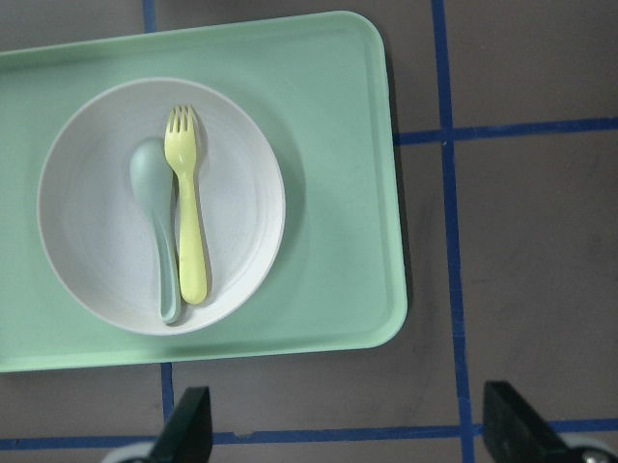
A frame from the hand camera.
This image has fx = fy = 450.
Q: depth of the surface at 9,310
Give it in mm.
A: 387 mm
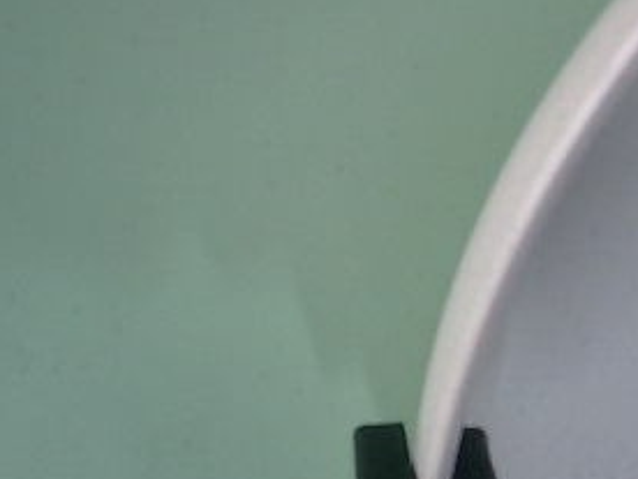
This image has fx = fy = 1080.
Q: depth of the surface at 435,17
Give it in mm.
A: 170 mm
